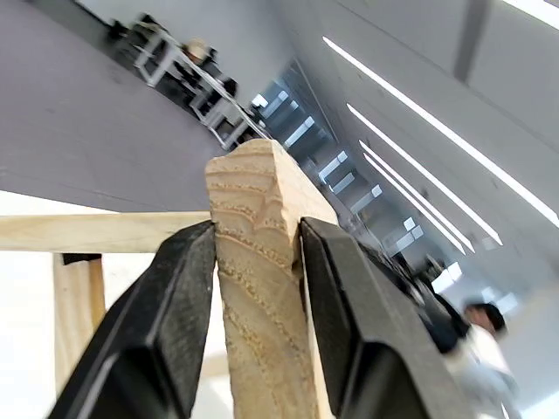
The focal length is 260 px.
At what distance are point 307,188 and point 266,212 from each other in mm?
36

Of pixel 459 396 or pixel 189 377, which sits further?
pixel 189 377

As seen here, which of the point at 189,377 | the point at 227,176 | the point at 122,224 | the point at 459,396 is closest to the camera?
the point at 459,396

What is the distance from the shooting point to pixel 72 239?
185mm

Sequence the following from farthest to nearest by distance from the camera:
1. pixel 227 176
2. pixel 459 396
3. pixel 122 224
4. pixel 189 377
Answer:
pixel 122 224 → pixel 227 176 → pixel 189 377 → pixel 459 396

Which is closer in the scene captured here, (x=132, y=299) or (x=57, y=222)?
(x=132, y=299)

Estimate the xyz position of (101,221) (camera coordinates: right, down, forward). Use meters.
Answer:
(-0.115, 0.002, 0.177)

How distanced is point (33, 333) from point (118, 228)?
0.21 m

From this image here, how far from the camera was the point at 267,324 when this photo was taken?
0.09 meters

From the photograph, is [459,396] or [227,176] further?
[227,176]

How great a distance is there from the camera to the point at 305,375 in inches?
3.10

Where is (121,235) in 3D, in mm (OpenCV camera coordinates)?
(-102, 12, 177)

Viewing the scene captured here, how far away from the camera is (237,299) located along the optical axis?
0.09 metres

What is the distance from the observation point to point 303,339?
81 mm

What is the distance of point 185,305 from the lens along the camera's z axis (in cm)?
6.8

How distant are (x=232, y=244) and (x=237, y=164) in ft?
0.11

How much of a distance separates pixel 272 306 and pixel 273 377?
0.070 feet

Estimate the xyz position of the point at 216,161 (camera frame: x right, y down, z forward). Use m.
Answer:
(-0.025, -0.024, 0.113)

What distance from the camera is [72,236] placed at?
18.4 cm

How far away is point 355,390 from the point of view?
60 millimetres

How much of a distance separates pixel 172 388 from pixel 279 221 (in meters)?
0.05

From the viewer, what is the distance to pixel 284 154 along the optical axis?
0.11 meters

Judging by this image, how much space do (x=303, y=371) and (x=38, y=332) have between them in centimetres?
33.1
